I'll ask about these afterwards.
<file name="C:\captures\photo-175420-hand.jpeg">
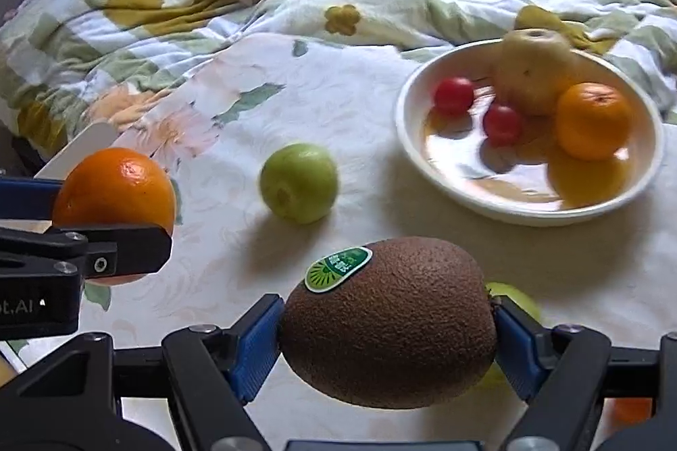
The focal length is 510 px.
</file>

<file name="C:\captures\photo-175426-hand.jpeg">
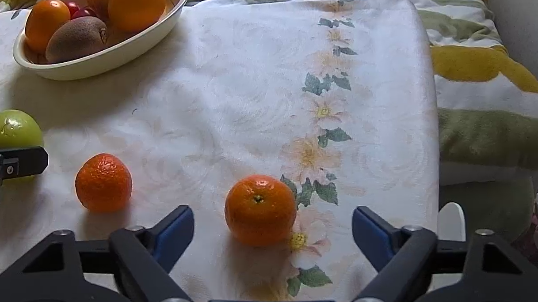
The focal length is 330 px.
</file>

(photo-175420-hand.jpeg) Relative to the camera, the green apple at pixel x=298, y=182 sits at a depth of 12 inches.
